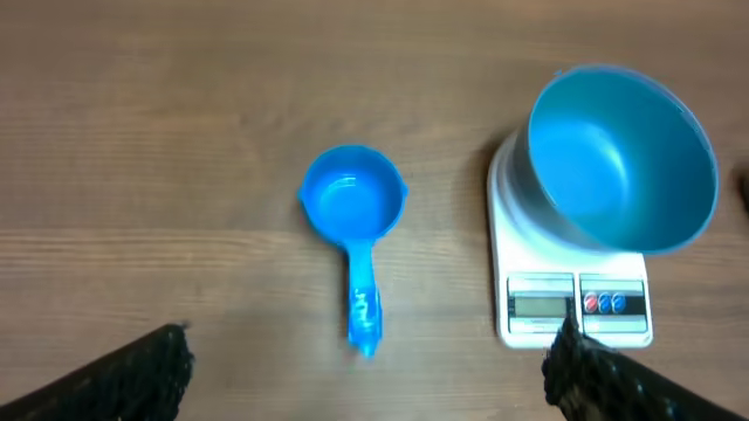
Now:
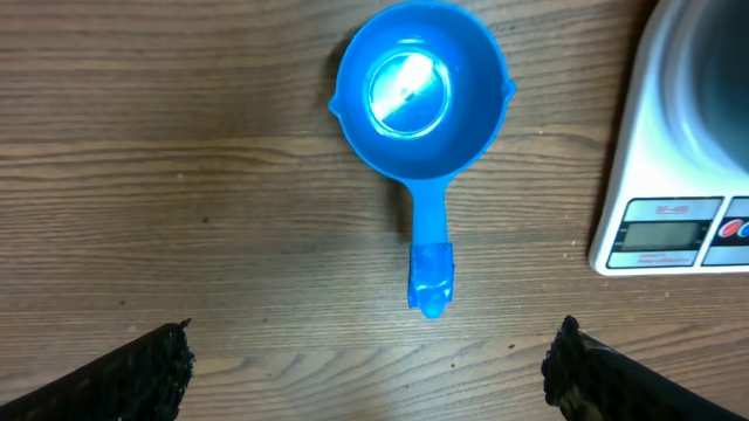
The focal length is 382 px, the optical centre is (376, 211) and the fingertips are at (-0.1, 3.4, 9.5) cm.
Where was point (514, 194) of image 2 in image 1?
[430, 276]
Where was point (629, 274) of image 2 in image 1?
[530, 341]
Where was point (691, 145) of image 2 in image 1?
[533, 234]
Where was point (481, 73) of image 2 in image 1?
[388, 182]
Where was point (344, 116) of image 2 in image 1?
[308, 200]
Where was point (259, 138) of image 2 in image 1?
[251, 231]
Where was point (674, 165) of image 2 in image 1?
[529, 249]
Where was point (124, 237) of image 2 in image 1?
[133, 300]
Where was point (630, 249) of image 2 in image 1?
[522, 315]
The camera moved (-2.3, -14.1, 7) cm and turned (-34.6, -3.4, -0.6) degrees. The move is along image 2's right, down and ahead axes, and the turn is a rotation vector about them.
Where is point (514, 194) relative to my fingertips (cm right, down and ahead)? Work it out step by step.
Same point in image 1: (430, 276)
Lens distortion: small
Without the rotation = (430, 276) rotated by (34.6, 3.4, 0.6) degrees = (460, 33)
Disparity in y = 33 - 194 = -161 px
Pixels from centre = 33 - 211 = -178 px
Depth = (focal length * move down - pixels from centre * move ahead) / disparity = (382 * (-14.1) - (-178) * 7) / (-161) = (-5386.2 - (-1246)) / (-161) = -4140.2 / (-161) = 25.7 cm
Right of the camera = (x - centre x) * depth / focal length = (514 - 376) * 25.7 / 382 = 9.3 cm
Down from the camera = (y - centre y) * depth / focal length = (194 - 211) * 25.7 / 382 = -1.1 cm
Offset = (right, down, depth) - fingertips = (9.3, -1.1, 25.7) - (-0.1, 3.4, 9.5) = (9.4, -4.5, 16.2) cm
Would closing now pinch that exact spot? no
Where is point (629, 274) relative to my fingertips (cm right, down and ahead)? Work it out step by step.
Same point in image 1: (530, 341)
Lens distortion: small
Without the rotation = (530, 341) rotated by (34.6, 3.4, 0.6) degrees = (554, 105)
Disparity in y = 105 - 274 = -169 px
Pixels from centre = 105 - 211 = -106 px
Depth = (focal length * move down - pixels from centre * move ahead) / disparity = (382 * (-14.1) - (-106) * 7) / (-169) = (-5386.2 - (-742)) / (-169) = -4644.2 / (-169) = 27.5 cm
Right of the camera: about 18.4 cm
Down from the camera: about 4.6 cm
Offset = (right, down, depth) - fingertips = (18.4, 4.6, 27.5) - (-0.1, 3.4, 9.5) = (18.5, 1.2, 18.0) cm
Would closing now pinch that exact spot? no
